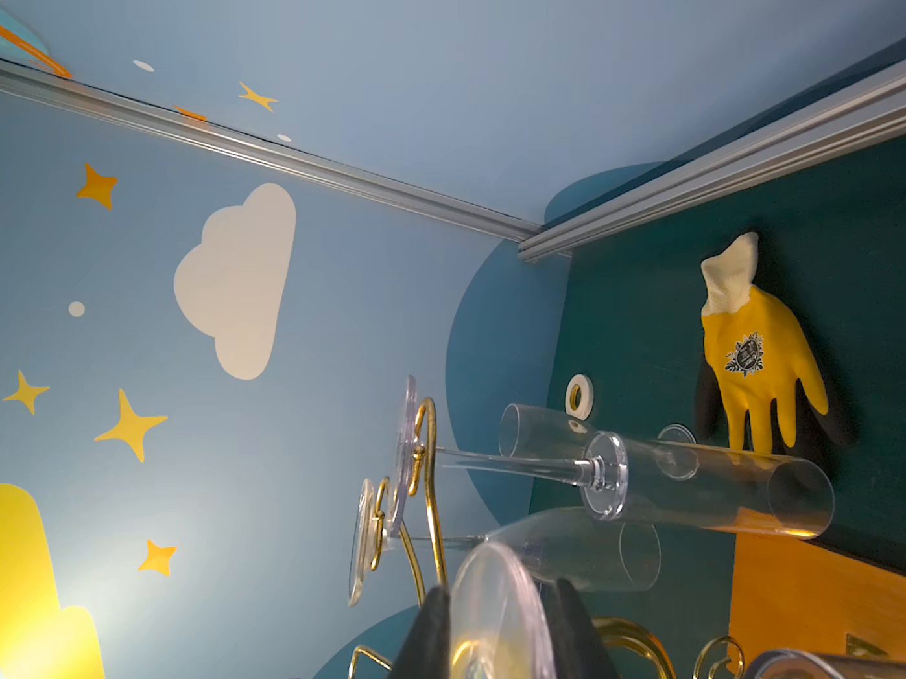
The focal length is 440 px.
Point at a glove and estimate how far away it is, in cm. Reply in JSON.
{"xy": [761, 370], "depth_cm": 38.9}
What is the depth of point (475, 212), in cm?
82.4
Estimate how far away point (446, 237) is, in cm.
84.0
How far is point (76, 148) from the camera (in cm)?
66.4
